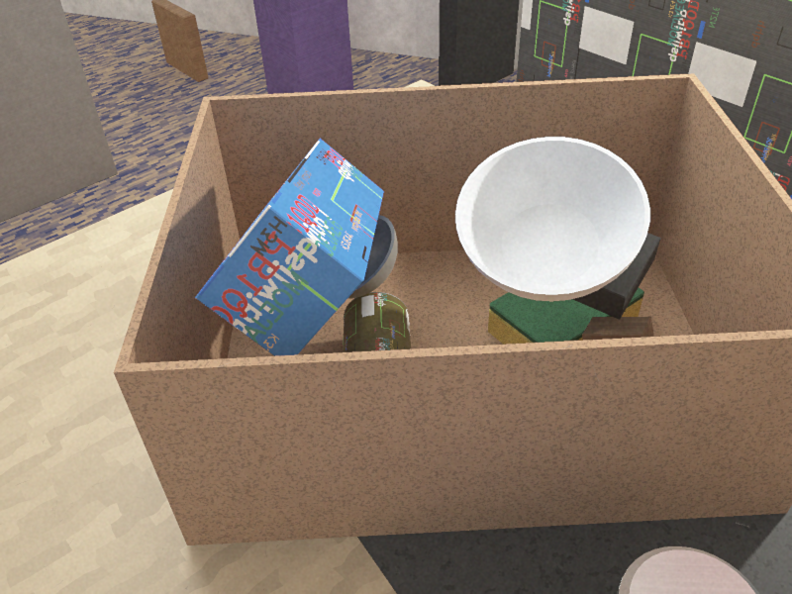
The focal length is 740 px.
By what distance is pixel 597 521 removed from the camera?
0.488m

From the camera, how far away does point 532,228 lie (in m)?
0.514

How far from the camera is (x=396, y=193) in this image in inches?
25.96

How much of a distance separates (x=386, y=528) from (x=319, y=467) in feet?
0.263

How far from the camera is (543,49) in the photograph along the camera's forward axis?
1.080 m

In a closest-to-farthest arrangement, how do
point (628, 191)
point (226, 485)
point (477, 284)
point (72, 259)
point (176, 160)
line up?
point (226, 485)
point (628, 191)
point (477, 284)
point (72, 259)
point (176, 160)

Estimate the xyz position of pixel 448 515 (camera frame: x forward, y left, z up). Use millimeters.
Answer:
(476, -34, -141)

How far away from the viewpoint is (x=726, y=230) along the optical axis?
0.546m

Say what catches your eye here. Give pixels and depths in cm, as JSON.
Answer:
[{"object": "bowl", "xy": [552, 218], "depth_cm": 51.5}]

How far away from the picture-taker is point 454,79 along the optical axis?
107.72 inches

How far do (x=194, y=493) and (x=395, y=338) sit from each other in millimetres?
184

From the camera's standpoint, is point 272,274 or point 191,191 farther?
point 191,191

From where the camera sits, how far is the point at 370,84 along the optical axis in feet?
9.588

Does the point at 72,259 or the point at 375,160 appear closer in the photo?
the point at 375,160

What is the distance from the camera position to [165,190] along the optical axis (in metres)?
2.401

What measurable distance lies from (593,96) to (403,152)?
0.536 feet

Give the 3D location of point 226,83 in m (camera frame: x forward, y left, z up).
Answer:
(2.968, 0.685, 0.861)

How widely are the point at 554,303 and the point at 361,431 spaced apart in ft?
0.809
